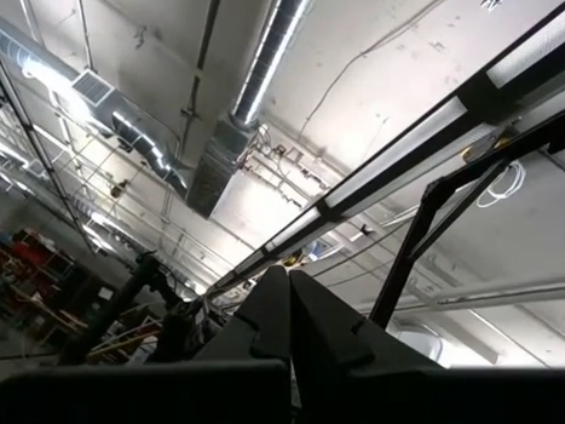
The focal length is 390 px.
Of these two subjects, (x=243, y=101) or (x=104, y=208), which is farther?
(x=104, y=208)

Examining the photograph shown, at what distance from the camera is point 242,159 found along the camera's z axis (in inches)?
111.02

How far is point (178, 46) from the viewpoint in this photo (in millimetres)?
2425

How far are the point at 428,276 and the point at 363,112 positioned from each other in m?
1.443

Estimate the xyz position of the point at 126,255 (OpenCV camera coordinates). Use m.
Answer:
(-1.949, 0.534, 4.752)

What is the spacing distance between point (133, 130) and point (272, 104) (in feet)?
4.495

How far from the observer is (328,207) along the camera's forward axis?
2.052 meters

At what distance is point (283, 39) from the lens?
1.886m

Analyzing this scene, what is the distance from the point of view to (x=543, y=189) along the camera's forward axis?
200.4cm

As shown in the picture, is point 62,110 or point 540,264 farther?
point 62,110

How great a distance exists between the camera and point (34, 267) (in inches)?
157.93

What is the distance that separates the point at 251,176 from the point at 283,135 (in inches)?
23.36

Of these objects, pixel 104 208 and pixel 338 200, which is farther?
pixel 104 208

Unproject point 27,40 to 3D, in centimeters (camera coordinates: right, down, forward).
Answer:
(-202.7, -136.2, 296.6)

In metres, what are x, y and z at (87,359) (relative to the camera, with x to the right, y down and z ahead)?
(-0.528, 0.398, 1.018)

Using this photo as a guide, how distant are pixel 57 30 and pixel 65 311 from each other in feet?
9.083

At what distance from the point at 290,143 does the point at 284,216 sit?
0.812 meters

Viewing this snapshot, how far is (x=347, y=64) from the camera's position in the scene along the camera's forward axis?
1.975 meters

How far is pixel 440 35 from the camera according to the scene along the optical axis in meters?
1.673

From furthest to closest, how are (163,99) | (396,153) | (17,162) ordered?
1. (17,162)
2. (163,99)
3. (396,153)

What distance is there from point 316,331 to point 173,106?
3.121m

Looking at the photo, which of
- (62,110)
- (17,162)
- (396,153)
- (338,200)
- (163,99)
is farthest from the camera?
(17,162)

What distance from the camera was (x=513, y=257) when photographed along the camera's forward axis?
2415 mm
